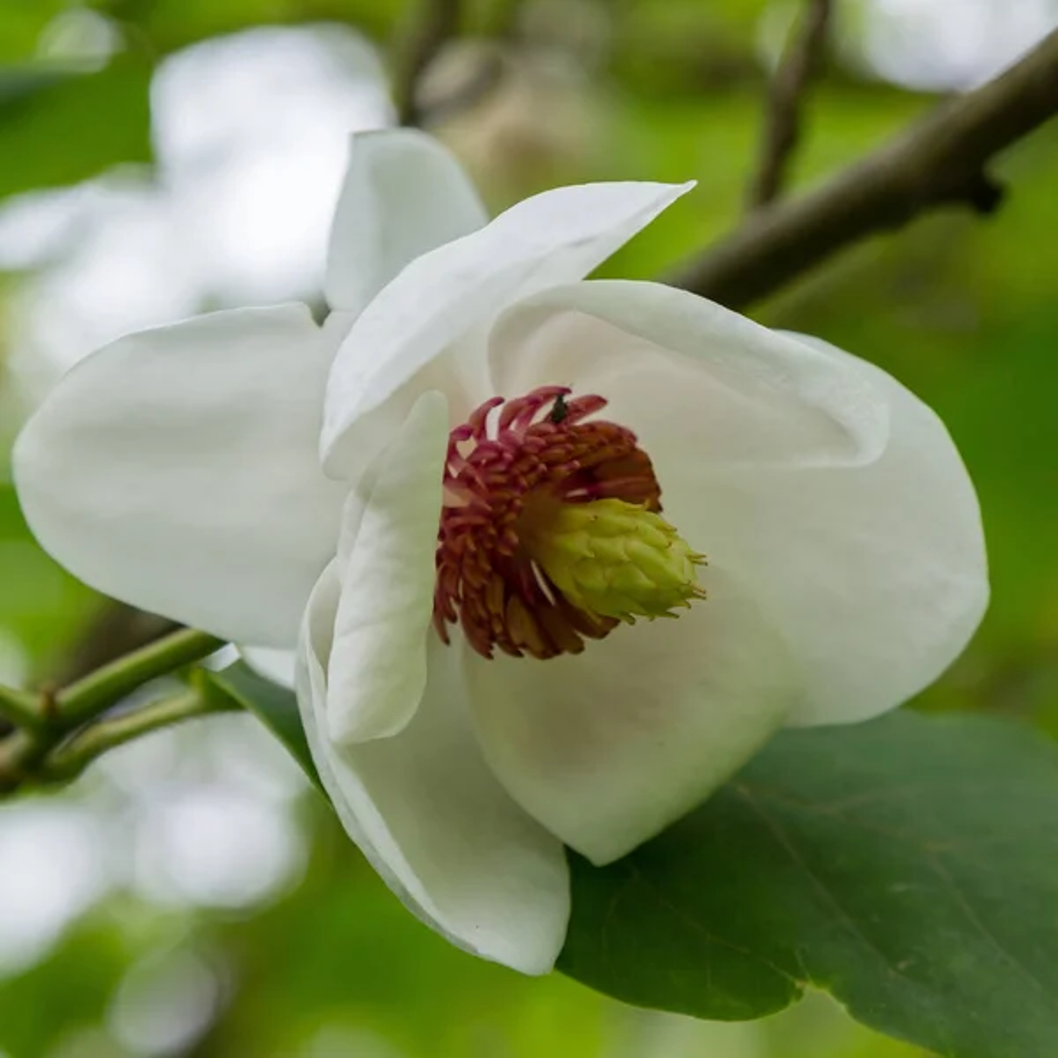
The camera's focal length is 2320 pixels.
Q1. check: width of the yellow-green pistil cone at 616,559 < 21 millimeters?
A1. Yes.

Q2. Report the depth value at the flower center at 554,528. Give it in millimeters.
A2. I'd estimate 215 millimeters.

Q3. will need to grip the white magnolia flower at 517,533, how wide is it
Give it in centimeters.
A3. It's about 9 centimeters across.

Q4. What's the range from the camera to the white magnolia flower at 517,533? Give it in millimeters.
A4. That's 218 millimeters.

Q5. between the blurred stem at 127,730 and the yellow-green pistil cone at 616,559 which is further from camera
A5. The blurred stem, it's more distant.

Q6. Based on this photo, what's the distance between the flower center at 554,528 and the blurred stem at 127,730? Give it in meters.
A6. Estimated: 0.05 meters.

